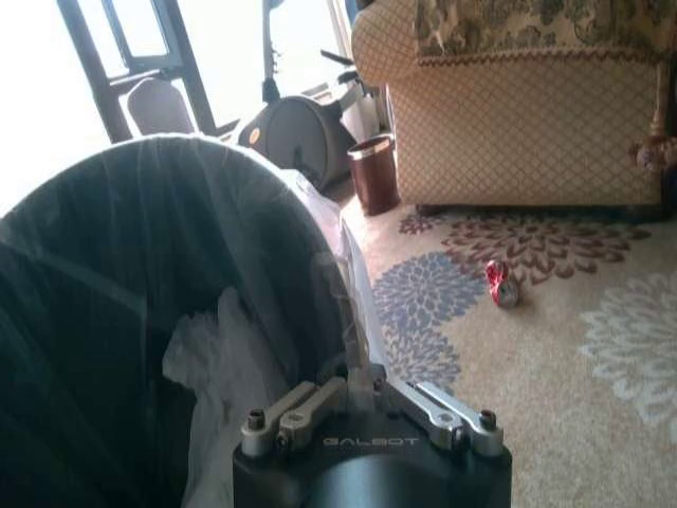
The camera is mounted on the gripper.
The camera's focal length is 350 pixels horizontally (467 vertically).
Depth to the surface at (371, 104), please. 310.1 centimeters
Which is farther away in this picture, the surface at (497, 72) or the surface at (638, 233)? the surface at (497, 72)
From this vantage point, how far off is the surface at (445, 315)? 90.0 centimeters
